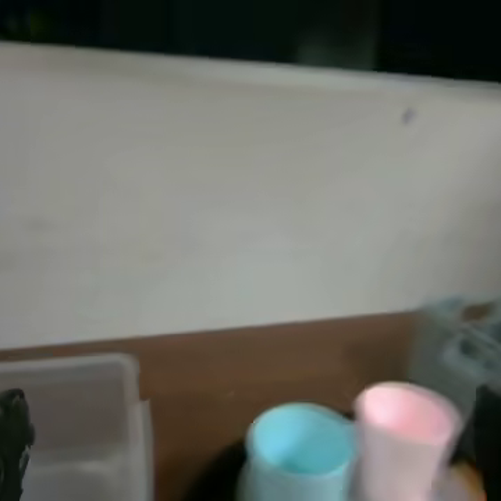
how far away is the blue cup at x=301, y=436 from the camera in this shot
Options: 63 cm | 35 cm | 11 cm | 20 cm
35 cm

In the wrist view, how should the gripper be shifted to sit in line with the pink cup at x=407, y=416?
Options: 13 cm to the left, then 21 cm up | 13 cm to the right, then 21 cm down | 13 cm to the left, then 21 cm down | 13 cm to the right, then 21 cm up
13 cm to the right, then 21 cm down

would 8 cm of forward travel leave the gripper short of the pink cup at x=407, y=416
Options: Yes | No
Yes

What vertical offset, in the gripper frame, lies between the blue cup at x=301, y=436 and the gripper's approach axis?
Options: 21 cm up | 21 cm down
21 cm down

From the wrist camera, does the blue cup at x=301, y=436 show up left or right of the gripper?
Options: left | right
right

